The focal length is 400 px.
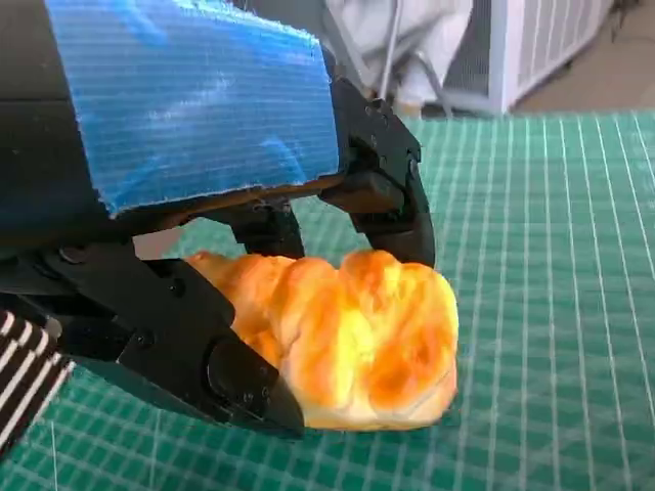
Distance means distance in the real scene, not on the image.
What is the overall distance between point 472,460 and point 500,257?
3.65 inches

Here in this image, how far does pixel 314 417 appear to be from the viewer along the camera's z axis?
11.5 cm

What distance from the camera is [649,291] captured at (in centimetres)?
15.9

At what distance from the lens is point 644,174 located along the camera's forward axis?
20.2 centimetres

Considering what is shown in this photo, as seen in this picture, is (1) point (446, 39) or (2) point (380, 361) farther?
(1) point (446, 39)

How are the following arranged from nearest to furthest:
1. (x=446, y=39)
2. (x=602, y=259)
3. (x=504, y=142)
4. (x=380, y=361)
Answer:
(x=380, y=361) < (x=602, y=259) < (x=504, y=142) < (x=446, y=39)

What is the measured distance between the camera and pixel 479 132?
262 millimetres

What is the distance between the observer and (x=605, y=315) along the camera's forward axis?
0.16 meters

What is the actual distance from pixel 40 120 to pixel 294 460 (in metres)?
0.14

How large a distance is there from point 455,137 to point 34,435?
0.920ft

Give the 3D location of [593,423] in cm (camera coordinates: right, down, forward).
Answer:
(8.8, 5.8, 13.2)

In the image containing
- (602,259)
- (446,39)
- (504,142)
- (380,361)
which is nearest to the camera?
(380,361)

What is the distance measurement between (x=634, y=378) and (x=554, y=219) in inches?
3.28

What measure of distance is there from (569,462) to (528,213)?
11.8cm

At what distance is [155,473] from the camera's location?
0.15m

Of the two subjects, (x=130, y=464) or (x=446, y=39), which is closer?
(x=130, y=464)

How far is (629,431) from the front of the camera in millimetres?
128

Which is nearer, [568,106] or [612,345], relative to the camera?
[612,345]

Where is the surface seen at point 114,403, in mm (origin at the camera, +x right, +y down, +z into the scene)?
(-96, 71, 181)

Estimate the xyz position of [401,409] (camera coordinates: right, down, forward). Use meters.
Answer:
(0.021, 0.046, 0.114)

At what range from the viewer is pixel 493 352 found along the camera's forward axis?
157 millimetres

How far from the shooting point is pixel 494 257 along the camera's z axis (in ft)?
0.62

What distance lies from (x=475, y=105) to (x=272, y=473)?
1338mm
